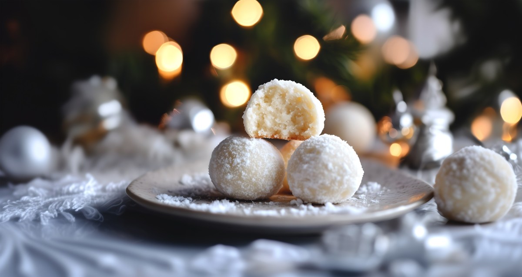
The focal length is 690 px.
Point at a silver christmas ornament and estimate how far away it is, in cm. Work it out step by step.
Pixel: (431, 127)
Edges: (427, 168), (433, 65)
Size in pixels = sqrt((433 - 427)**2 + (168 - 65)**2) = 103 px
Real size ~ 6.4 cm
Distance from the camera = focal length * real size / size in pixels = 690 * 6.4 / 103 = 42.9 cm
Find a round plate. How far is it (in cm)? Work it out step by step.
Pixel: (341, 213)
Edges: (128, 195), (427, 201)
Size in pixels = sqrt((427 - 128)**2 + (201 - 195)**2) = 299 px
Real size ~ 13.4 cm
Distance from the camera = focal length * real size / size in pixels = 690 * 13.4 / 299 = 30.9 cm
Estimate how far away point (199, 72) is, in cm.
55.2
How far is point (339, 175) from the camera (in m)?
0.308
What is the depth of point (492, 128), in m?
0.539
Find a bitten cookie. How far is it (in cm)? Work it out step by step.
Pixel: (283, 112)
Edges: (245, 111), (324, 113)
Size in pixels = sqrt((324 - 245)**2 + (113 - 111)**2) = 79 px
Real size ~ 3.9 cm
Distance from the camera = focal length * real size / size in pixels = 690 * 3.9 / 79 = 34.1 cm
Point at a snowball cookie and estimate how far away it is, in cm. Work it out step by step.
Pixel: (474, 185)
Edges: (435, 192), (515, 179)
Size in pixels = sqrt((515 - 435)**2 + (192 - 179)**2) = 81 px
Real size ~ 3.4 cm
Distance from the camera = focal length * real size / size in pixels = 690 * 3.4 / 81 = 29.0 cm
